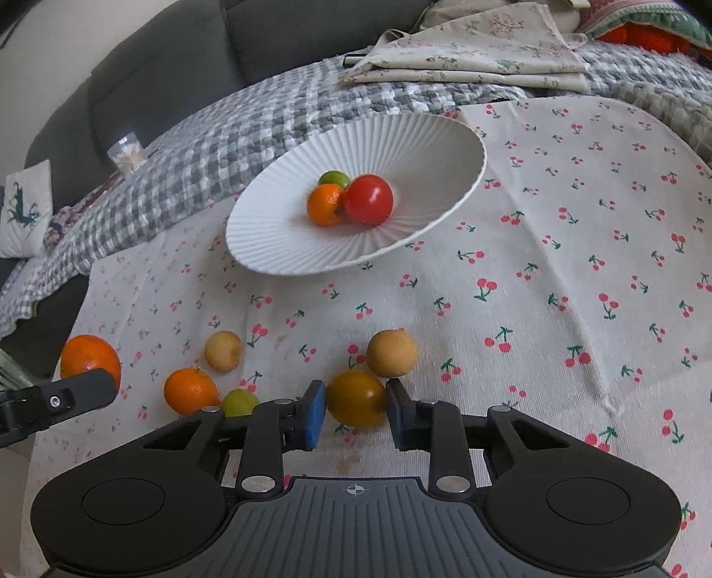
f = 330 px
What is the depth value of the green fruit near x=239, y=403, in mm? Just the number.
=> 177
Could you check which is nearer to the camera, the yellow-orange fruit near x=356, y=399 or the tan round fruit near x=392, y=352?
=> yellow-orange fruit
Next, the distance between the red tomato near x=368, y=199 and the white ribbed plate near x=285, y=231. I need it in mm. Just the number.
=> 78
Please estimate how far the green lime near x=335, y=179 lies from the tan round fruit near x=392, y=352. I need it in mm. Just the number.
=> 177
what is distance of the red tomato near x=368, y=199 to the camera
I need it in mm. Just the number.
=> 229
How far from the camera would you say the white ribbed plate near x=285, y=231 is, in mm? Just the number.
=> 265
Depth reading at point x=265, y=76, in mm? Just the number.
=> 688
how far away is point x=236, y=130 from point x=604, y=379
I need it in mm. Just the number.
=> 468
